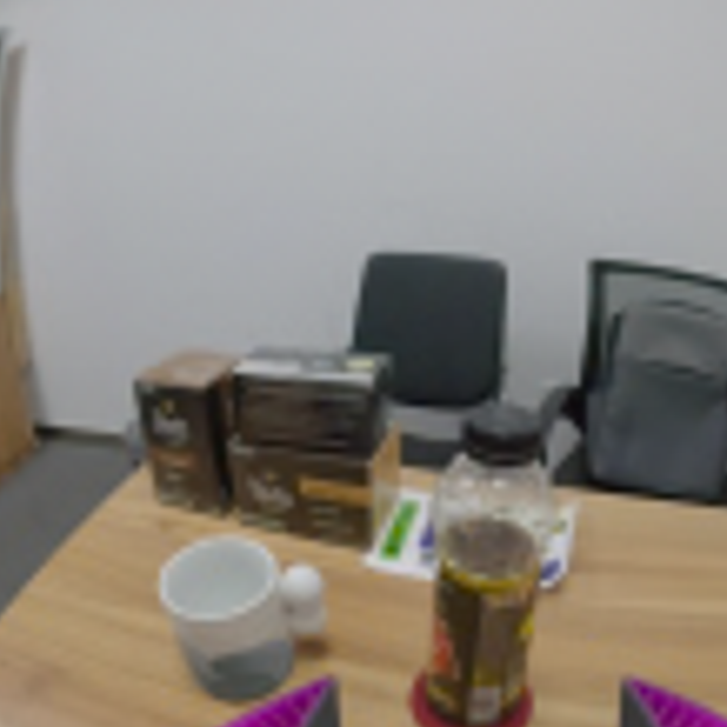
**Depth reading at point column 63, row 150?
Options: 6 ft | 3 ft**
6 ft

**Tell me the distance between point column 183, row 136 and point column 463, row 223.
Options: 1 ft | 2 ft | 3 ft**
3 ft

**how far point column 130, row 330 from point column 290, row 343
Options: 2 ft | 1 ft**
2 ft

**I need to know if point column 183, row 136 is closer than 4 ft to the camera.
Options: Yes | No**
No

